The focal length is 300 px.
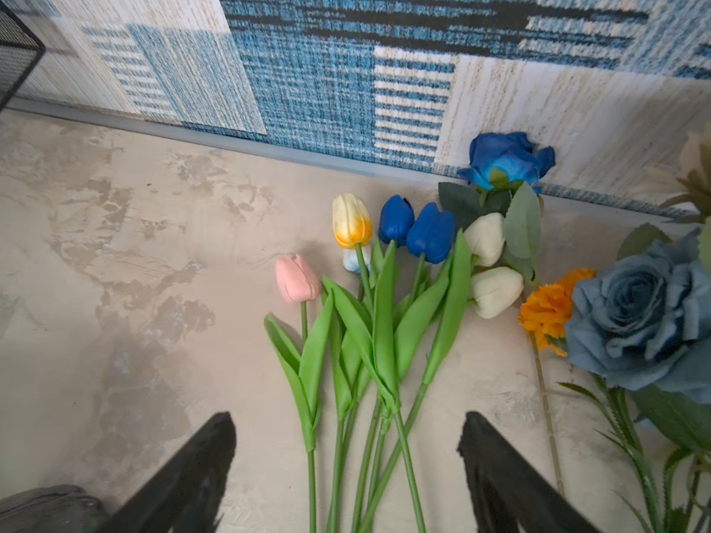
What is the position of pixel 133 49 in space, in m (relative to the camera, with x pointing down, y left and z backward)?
(-0.229, 0.250, -0.326)

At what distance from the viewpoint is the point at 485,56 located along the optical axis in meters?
0.24

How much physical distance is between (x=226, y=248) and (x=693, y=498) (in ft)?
1.23

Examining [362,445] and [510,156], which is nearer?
[362,445]

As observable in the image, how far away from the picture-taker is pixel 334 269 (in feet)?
0.95

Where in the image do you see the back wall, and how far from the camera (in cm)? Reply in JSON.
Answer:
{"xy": [316, 92], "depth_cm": 30.8}

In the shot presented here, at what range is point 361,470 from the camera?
22.3 centimetres

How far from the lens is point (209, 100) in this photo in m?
0.36

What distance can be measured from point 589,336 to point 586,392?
2.08 inches

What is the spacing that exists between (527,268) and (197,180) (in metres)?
0.35

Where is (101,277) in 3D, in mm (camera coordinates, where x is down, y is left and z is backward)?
(11, 266, -304)

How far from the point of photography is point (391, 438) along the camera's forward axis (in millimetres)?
232

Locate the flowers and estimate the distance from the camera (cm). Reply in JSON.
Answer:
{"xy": [385, 300], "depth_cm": 22.6}

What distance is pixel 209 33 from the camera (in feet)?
0.94

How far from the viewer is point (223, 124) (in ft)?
1.26

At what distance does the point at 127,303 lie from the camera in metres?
0.29

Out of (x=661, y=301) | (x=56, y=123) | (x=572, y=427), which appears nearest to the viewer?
(x=661, y=301)

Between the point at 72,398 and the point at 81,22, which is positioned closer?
the point at 72,398

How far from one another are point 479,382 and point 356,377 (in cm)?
9.8
